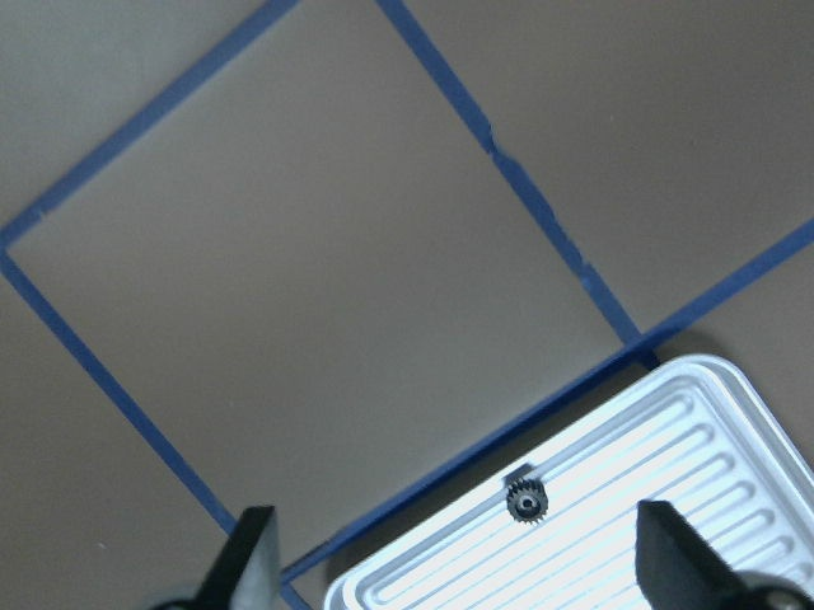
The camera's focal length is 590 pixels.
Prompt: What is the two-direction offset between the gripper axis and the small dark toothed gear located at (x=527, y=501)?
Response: 4.9 cm to the right, 6.2 cm down

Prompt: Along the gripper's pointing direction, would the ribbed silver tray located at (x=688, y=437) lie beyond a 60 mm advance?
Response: Yes

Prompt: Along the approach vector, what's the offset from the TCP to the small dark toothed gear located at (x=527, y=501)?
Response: 14.4 cm

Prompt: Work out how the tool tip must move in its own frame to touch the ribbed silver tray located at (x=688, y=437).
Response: 13.3 cm to the right, 2.8 cm down, 14.6 cm forward

